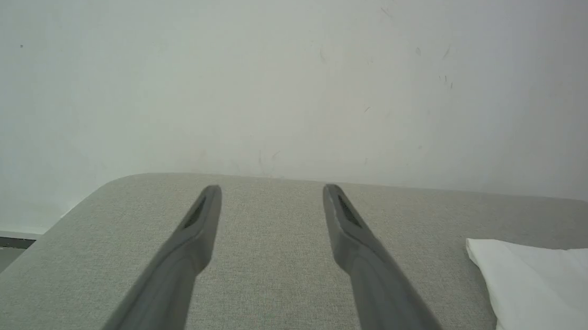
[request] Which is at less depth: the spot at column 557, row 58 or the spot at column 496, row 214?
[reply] spot at column 496, row 214
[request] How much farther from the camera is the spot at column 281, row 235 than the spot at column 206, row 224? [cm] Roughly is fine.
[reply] 26
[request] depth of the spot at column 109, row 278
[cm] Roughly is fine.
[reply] 26
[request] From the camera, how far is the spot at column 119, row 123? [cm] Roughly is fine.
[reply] 59
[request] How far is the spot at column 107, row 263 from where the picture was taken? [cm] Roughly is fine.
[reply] 28
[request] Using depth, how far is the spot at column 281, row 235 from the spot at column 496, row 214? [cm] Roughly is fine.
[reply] 37
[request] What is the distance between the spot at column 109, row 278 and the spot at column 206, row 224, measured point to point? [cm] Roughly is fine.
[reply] 26
